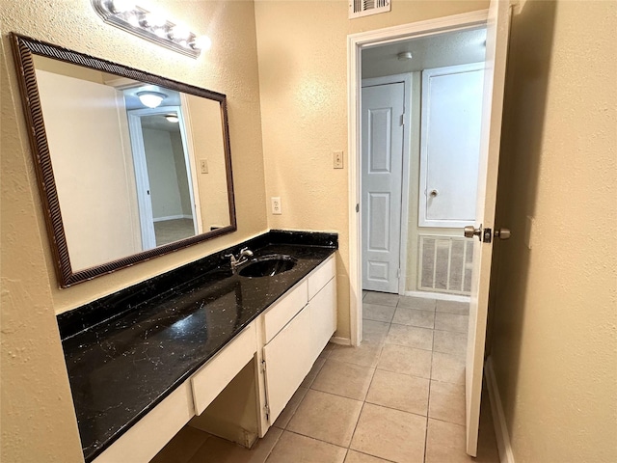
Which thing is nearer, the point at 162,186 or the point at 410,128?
the point at 162,186

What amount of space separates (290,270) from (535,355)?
1116 mm

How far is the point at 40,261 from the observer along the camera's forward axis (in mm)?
489

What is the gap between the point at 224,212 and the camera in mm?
1906

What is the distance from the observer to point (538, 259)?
44.2 inches

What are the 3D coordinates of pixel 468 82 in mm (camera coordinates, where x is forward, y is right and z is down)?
(2730, 1358, -1268)

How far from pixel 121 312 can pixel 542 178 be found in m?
1.66

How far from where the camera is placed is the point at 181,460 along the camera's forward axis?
58.1 inches

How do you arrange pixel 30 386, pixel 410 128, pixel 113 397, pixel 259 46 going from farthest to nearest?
pixel 410 128 > pixel 259 46 > pixel 113 397 > pixel 30 386

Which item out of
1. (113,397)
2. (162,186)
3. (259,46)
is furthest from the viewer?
(259,46)

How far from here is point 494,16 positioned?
1256 mm

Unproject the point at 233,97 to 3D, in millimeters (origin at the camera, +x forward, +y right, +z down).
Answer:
(1948, -454, -811)

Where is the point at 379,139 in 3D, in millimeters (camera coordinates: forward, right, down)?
(3072, 679, -882)

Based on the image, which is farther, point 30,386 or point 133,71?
point 133,71

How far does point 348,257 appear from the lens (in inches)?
87.6

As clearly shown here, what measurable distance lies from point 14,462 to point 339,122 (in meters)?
1.99

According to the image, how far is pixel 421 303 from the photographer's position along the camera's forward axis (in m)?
3.06

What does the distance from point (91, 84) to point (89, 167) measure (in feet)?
1.00

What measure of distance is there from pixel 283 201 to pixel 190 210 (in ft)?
2.55

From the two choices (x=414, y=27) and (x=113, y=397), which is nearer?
(x=113, y=397)

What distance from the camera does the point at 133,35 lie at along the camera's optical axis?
4.30 feet

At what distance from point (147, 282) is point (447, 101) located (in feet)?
9.03

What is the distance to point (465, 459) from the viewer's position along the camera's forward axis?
145 cm
